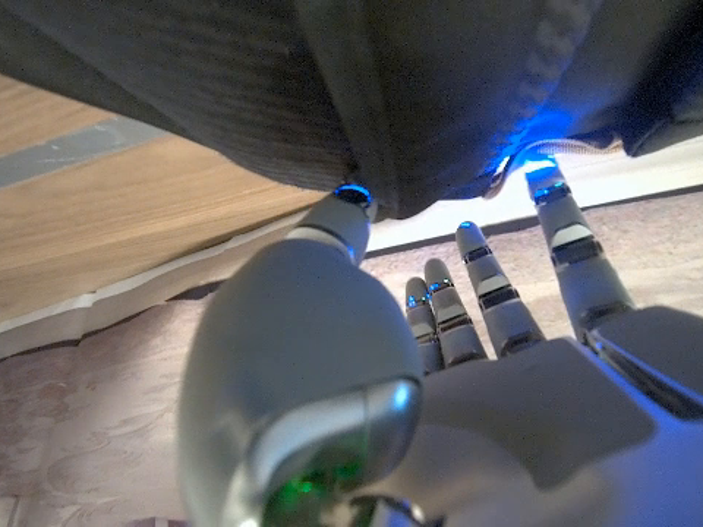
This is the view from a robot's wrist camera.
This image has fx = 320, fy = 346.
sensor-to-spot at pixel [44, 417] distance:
37.8 cm
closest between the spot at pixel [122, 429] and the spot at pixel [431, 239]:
the spot at pixel [431, 239]
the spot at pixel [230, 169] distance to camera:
21.9 cm
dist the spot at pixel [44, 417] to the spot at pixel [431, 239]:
44.8 cm
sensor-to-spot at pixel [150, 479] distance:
28.1 cm
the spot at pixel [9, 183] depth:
20.8 cm
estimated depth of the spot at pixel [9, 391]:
43.3 cm
